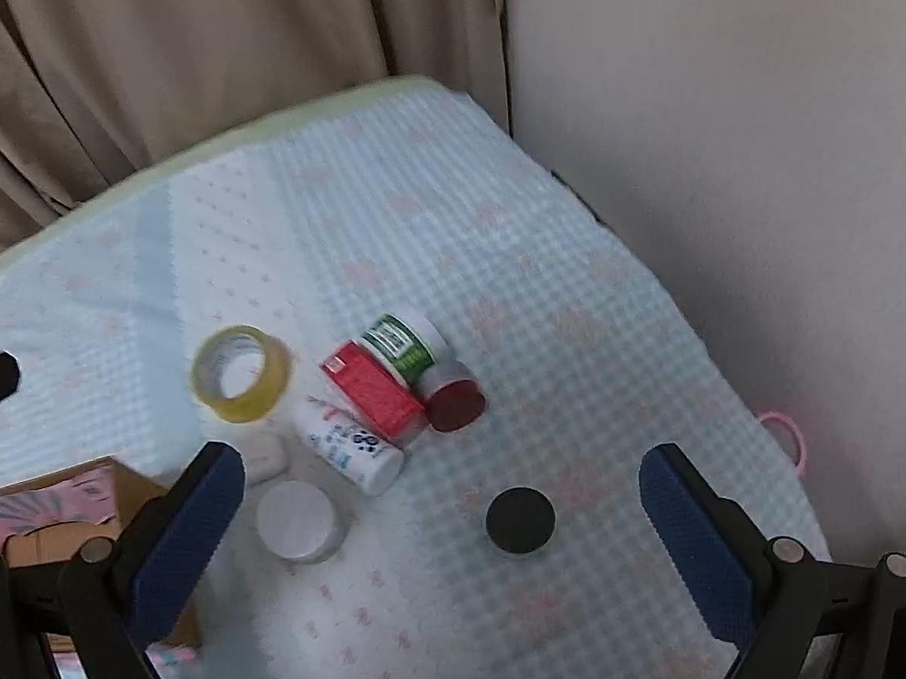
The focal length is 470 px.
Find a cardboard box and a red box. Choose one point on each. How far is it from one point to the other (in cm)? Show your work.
Cardboard box: pixel (129, 498), depth: about 30.7 cm
Red box: pixel (389, 408), depth: about 38.2 cm
Gap in the image plane: about 22.7 cm
Depth gap = 38.2 - 30.7 = 7.5 cm
Distance = sqrt(gap in the image plane^2 + depth gap^2) = sqrt(22.7^2 + 7.5^2) = 23.9 cm
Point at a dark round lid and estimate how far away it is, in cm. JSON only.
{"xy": [520, 522], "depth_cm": 30.9}
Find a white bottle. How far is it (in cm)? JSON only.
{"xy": [367, 460], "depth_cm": 35.4}
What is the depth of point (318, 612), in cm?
31.7
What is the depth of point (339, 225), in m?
0.562
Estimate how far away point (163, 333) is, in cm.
49.4
